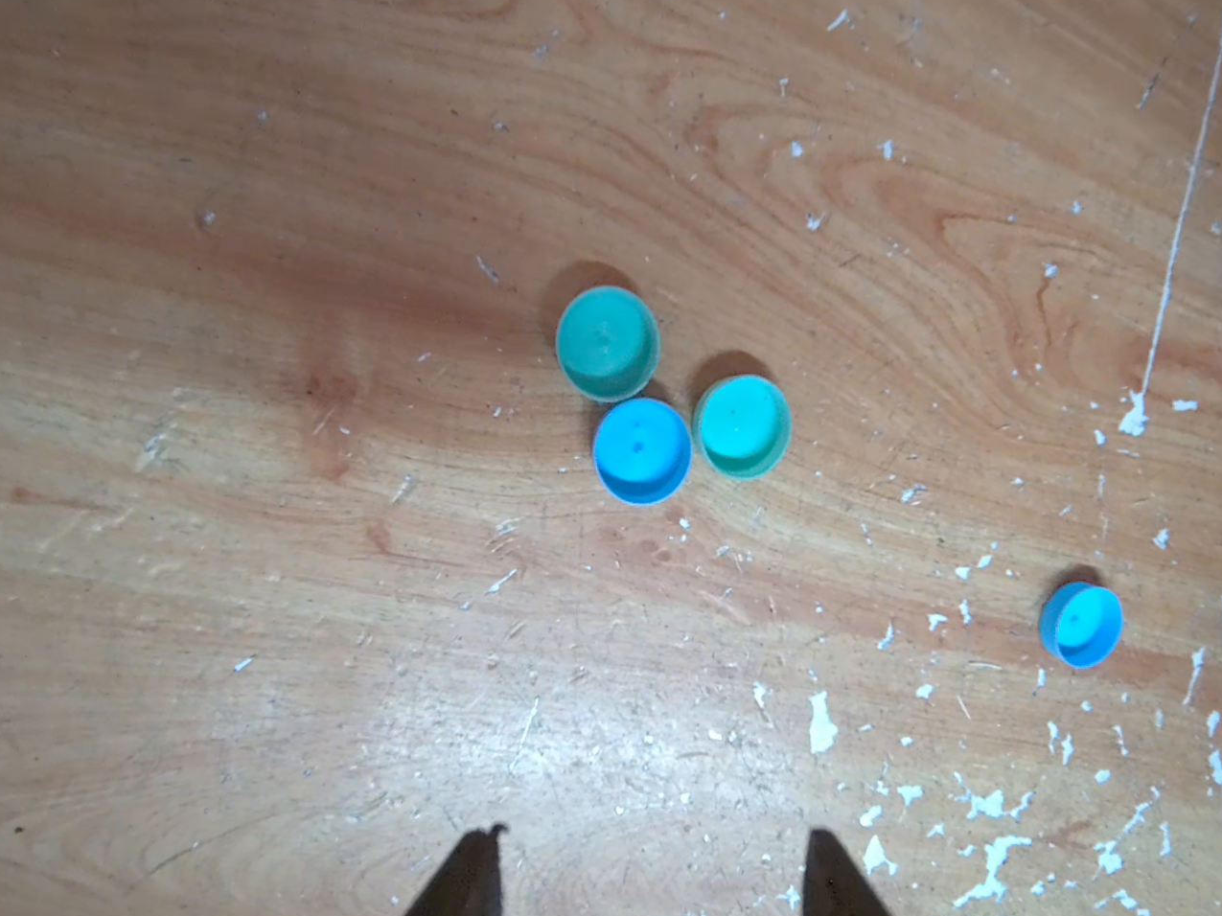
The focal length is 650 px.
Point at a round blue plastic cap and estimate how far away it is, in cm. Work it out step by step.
Position in the image: (643, 438)
Edge pixels: (642, 399), (642, 505)
Span in pixels = 505 - 399 = 106 px
True span ≈ 2.7 cm
Depth = focal length × true span / span in pixels = 650 × 2.7 / 106 = 16.6 cm
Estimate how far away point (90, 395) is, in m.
0.145
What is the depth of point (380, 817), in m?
0.178
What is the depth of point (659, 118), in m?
0.162
